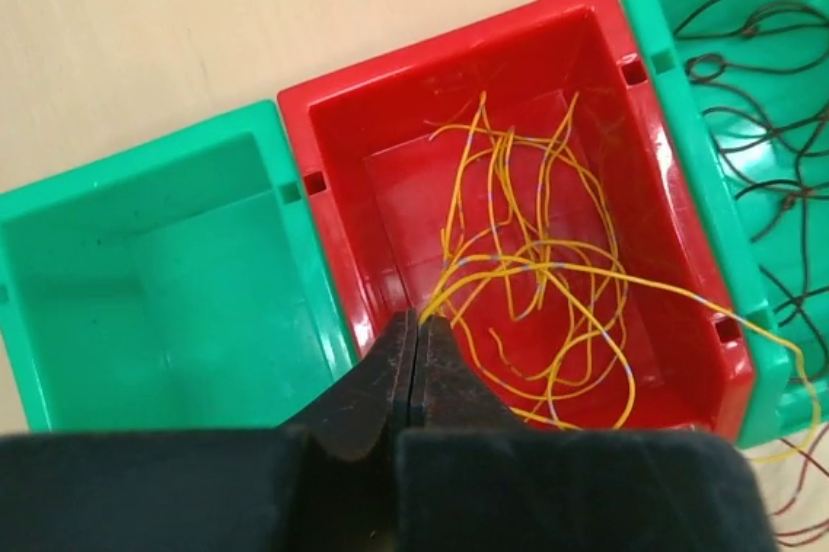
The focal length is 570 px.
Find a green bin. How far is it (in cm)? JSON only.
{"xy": [156, 274], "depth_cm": 27.6}
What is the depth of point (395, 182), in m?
0.266
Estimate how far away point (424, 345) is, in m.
0.116
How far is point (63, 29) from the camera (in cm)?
28.7
